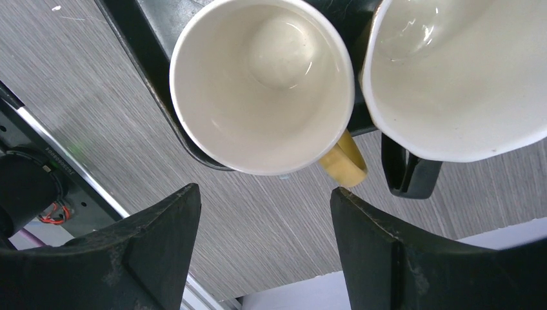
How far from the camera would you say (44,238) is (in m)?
0.342

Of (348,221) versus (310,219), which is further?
(310,219)

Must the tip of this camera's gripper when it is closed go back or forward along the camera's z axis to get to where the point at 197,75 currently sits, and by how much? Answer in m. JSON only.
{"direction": "back", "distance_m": 0.020}

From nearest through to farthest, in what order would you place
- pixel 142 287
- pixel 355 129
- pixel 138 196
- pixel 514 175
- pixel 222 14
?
pixel 142 287, pixel 222 14, pixel 355 129, pixel 514 175, pixel 138 196

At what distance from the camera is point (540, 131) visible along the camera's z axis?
10.5cm

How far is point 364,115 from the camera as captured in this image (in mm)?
213

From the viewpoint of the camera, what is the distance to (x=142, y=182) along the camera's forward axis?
28.9cm

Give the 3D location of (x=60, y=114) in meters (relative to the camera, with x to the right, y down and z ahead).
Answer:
(-0.195, -0.041, 0.258)

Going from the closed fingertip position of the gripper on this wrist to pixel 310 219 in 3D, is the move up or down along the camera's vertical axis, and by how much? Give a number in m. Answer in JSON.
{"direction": "down", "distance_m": 0.045}

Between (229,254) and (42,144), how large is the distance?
225 mm

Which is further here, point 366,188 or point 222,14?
point 366,188

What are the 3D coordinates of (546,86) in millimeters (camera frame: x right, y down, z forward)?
(107, -28, 107)

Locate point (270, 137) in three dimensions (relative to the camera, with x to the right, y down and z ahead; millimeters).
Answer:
(0, -11, 155)

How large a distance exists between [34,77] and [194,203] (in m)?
0.218

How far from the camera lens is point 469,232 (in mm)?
273

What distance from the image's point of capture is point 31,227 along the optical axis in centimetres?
33.5

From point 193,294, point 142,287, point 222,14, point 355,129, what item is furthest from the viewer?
point 193,294

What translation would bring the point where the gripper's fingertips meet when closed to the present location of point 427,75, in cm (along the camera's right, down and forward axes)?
(9.6, -6.6, 1.3)

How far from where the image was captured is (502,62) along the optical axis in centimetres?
12.6

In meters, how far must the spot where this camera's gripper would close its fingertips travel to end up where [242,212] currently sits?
0.151

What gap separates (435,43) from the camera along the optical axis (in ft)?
0.578

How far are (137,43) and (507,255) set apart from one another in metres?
0.227

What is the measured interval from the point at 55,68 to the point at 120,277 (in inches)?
9.60

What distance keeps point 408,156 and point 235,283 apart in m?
0.296

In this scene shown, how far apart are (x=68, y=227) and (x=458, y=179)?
1.358ft

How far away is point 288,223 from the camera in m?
0.294

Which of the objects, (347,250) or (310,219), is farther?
(310,219)
